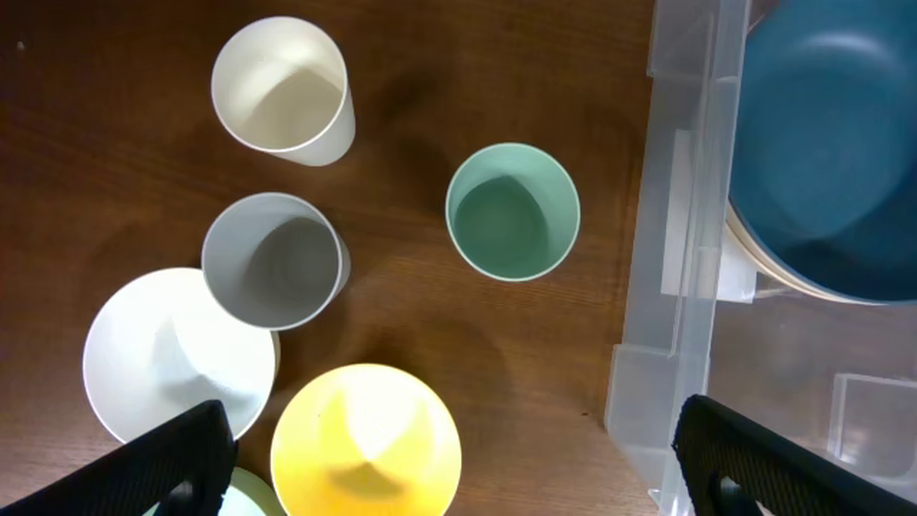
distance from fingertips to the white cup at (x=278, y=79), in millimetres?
Around 293 millimetres.
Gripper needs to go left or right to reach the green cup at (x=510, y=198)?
Right.
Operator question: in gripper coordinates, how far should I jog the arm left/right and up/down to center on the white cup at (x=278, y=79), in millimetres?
122 millimetres left and 44 millimetres up.
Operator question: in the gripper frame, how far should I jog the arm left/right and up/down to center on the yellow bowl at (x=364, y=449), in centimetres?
6.9 centimetres left and 19.9 centimetres down.
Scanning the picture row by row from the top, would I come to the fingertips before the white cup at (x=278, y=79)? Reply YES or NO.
NO.
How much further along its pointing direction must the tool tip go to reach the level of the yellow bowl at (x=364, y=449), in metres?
Around 0.170 metres.
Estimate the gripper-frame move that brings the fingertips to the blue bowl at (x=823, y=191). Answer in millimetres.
258 millimetres right, 28 millimetres down and 245 millimetres forward.
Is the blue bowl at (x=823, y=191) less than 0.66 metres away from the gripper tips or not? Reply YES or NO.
YES.
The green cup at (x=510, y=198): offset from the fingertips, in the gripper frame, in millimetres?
37 millimetres right, 37 millimetres down and 253 millimetres forward.
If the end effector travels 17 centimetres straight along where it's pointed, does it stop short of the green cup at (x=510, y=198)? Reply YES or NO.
YES.
